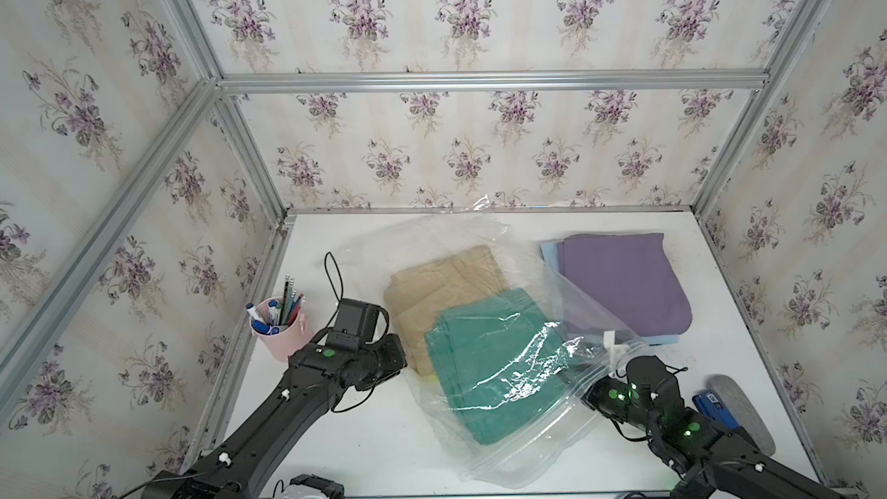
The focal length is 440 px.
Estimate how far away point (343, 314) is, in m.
0.663
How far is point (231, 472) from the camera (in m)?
0.430
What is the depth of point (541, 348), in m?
0.754
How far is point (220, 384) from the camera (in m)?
0.958
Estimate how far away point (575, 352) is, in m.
0.735
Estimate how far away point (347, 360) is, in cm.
60.2
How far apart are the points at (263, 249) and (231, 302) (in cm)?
21.5
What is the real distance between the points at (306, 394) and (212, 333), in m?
0.568
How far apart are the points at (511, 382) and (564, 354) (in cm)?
10.3
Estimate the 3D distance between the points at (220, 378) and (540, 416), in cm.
71.0
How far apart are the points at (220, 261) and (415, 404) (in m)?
0.558
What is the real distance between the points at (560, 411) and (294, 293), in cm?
55.0
